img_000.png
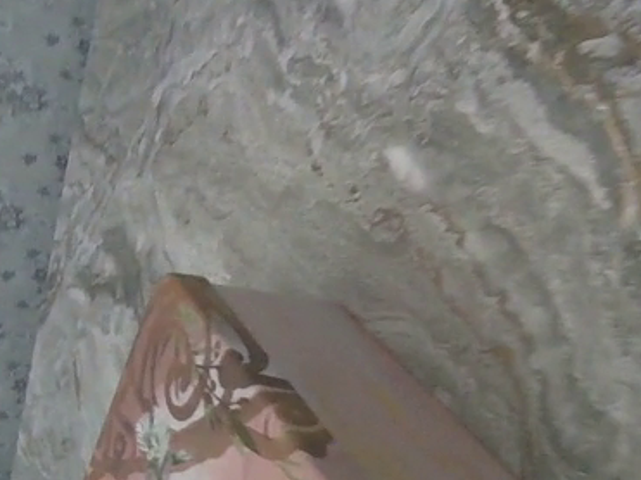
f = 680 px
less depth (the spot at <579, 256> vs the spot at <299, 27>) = The spot at <579, 256>
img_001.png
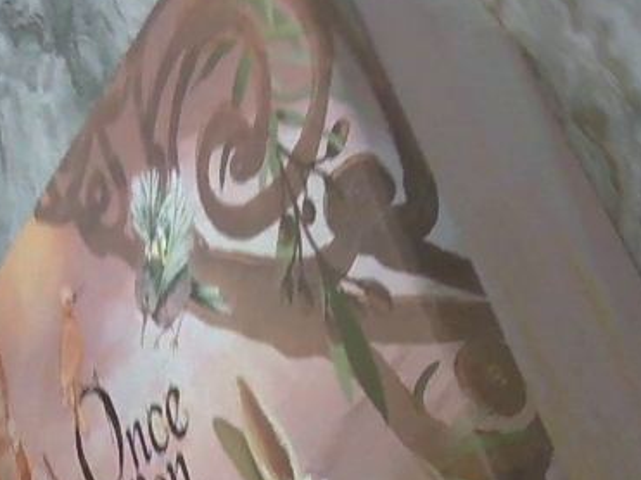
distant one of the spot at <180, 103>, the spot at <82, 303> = The spot at <82, 303>
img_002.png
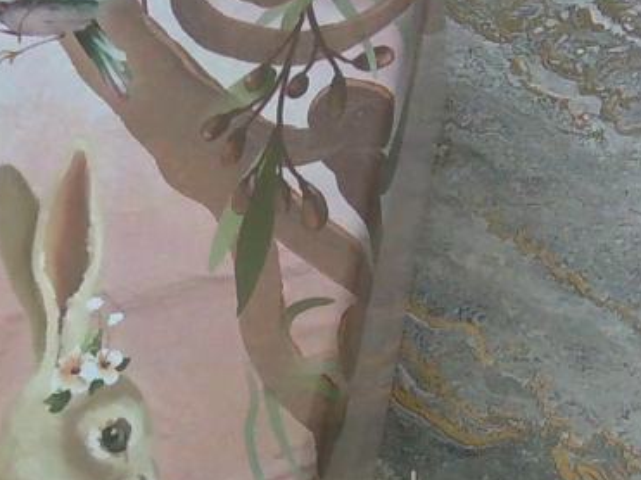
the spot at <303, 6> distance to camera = 0.122m
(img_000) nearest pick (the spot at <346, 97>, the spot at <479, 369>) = The spot at <479, 369>
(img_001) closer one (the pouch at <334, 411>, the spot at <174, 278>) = The pouch at <334, 411>
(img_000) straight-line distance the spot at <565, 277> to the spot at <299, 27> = 0.225m
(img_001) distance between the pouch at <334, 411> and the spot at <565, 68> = 0.113m
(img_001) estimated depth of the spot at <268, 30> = 0.120m
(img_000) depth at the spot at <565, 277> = 0.227m
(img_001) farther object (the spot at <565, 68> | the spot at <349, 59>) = The spot at <565, 68>
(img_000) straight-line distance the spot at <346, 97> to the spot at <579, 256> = 0.159m
